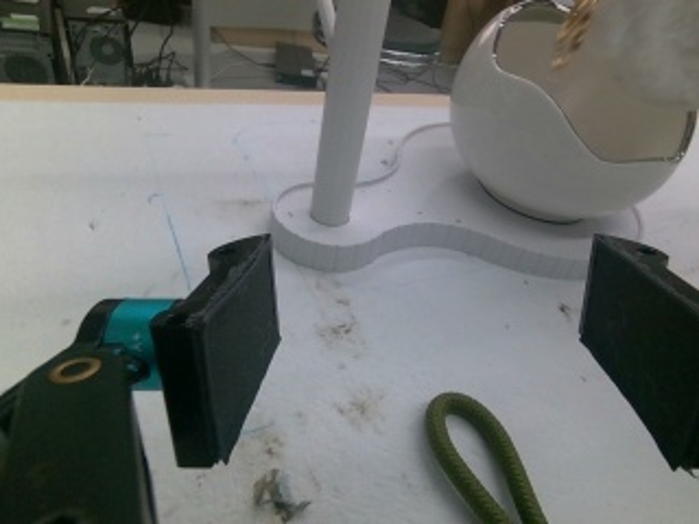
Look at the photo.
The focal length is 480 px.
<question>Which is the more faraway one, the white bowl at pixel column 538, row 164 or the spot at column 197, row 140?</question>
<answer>Probably the spot at column 197, row 140.</answer>
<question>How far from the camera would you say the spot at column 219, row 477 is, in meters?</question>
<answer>0.148m or so.</answer>
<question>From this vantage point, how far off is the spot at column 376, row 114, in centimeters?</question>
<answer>Roughly 39.6cm.</answer>
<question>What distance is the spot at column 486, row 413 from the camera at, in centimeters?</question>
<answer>17.4cm from the camera.</answer>
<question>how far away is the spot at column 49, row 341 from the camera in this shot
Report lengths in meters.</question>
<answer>Depth: 0.178m.</answer>
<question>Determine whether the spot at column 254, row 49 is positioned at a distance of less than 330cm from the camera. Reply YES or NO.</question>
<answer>YES</answer>
